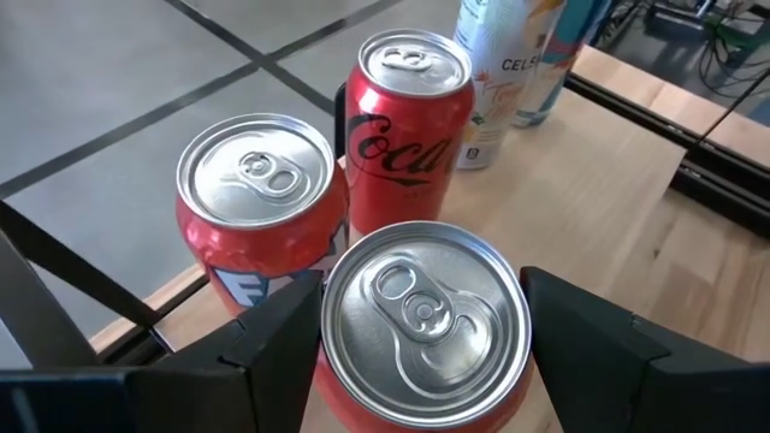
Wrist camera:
Suppose the image is a map with north at the bottom. Is the red cola can at (424,367) north of the pale tall can at (503,29)?
A. yes B. no
A.
If the only one of the pale tall can at (503,29) and the red cola can at (424,367) left unmoved is the one nearest the lens, is the red cola can at (424,367) left unmoved?
A. yes B. no
A.
To find the blue can at (533,110) in a copy of this photo flipped top-to-bottom, should you look on the right or left?
A. right B. left
A.
